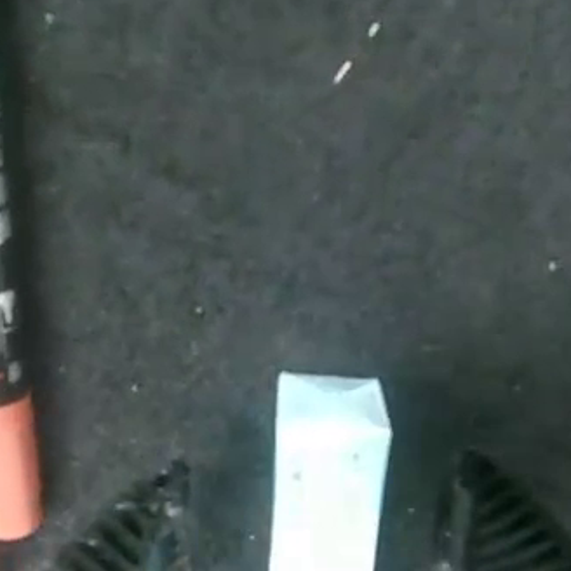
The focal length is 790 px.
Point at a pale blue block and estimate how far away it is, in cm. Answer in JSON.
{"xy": [326, 547], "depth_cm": 12.2}
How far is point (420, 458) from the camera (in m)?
0.13
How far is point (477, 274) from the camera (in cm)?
11.6
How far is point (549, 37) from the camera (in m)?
0.10
